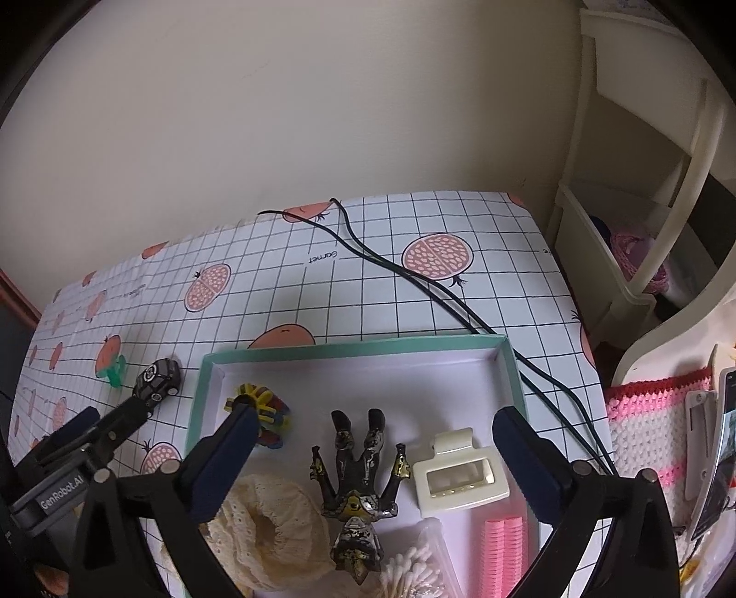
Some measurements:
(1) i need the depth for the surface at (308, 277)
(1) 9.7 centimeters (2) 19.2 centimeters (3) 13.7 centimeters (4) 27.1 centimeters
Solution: 4
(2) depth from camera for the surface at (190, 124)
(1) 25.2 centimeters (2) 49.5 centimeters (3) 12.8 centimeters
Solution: 1
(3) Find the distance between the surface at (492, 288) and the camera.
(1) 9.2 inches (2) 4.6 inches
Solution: 1
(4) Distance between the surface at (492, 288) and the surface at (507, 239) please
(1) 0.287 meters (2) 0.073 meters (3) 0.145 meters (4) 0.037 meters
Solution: 2
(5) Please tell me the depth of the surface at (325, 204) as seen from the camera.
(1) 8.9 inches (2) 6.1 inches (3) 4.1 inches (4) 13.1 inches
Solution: 4
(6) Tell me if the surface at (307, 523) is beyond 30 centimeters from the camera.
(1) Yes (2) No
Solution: 2
